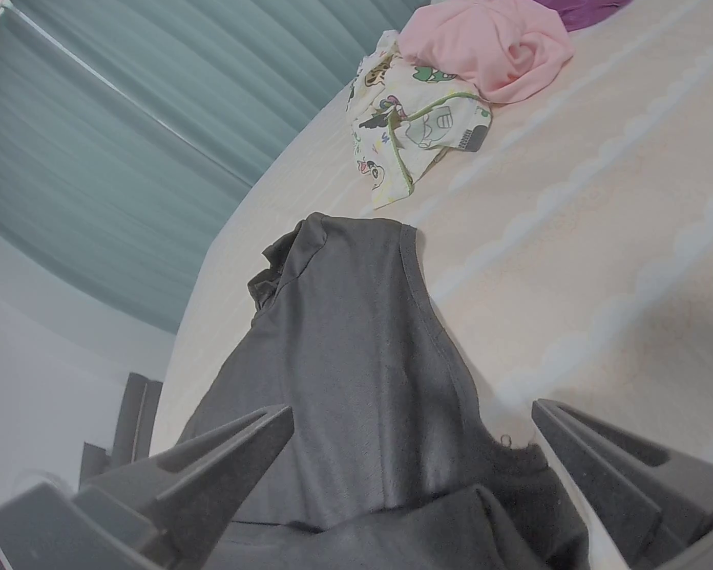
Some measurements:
Question: What distance separates the point at (334, 264) from the camera?
Answer: 10.3 inches

Question: The point at (368, 434) — depth?
Answer: 6.0 inches

Question: please estimate depth for the point at (332, 410)
Answer: 7.2 inches

